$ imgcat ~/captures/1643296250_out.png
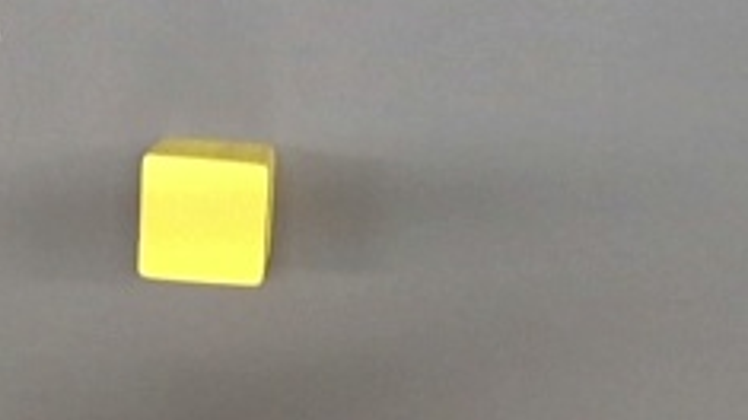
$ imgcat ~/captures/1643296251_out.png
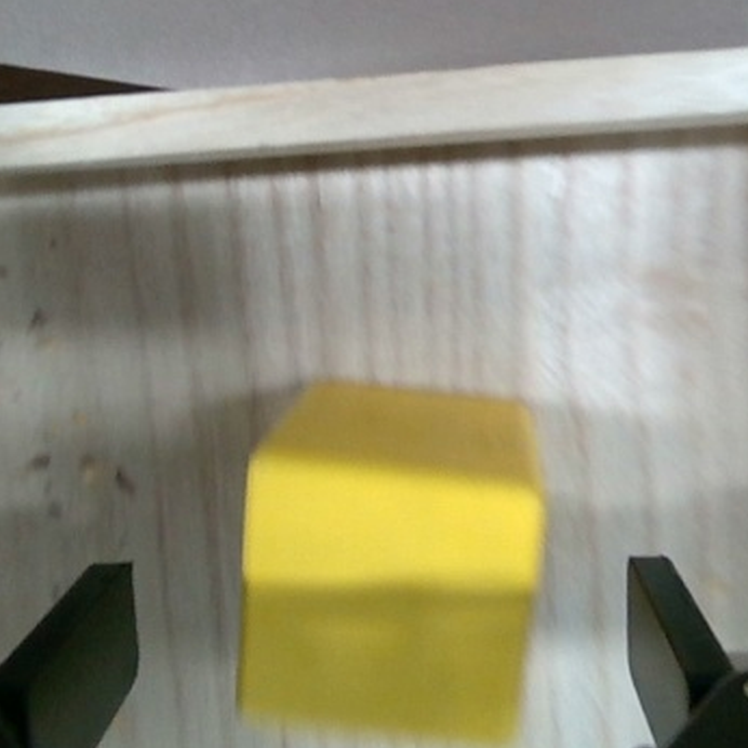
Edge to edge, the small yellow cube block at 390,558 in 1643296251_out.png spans 0.054 metres.
